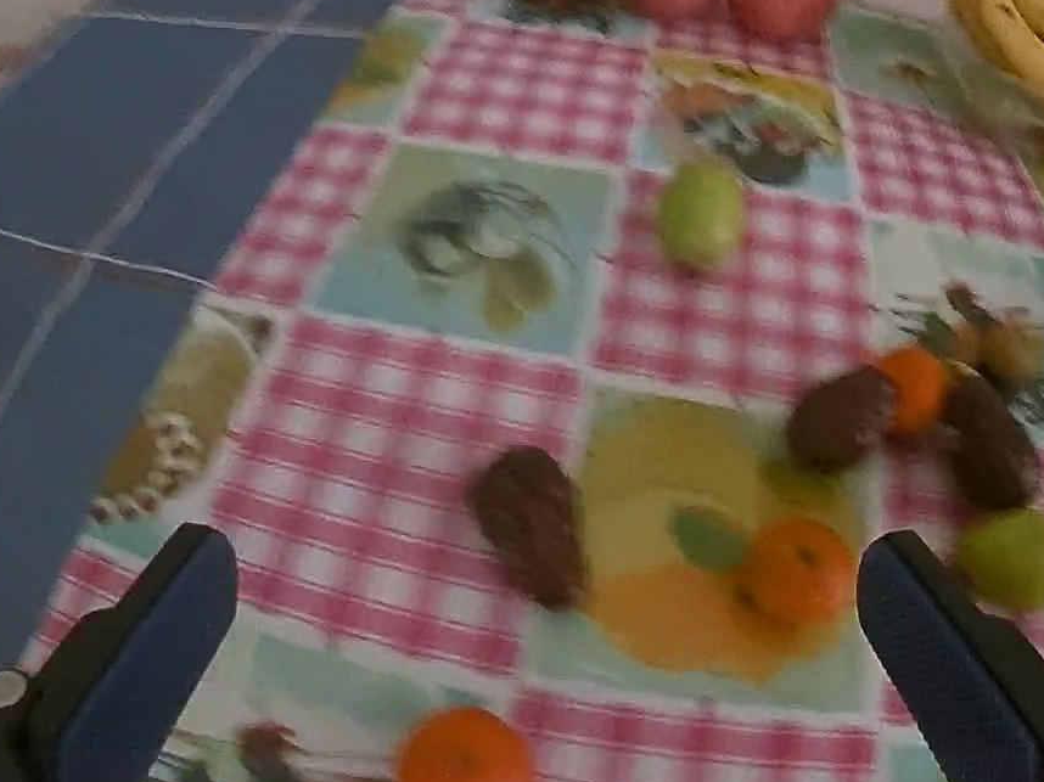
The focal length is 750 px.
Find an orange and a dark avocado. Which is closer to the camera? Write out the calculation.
Orange: at (465, 770), depth ≈ 17.0 cm
Dark avocado: at (532, 527), depth ≈ 22.3 cm
Comparison: 17.0 < 22.3
Closer: orange
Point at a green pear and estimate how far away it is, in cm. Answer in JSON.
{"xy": [1022, 557], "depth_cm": 20.8}
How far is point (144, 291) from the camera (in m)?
0.308
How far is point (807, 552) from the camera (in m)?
0.215
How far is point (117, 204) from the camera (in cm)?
34.4
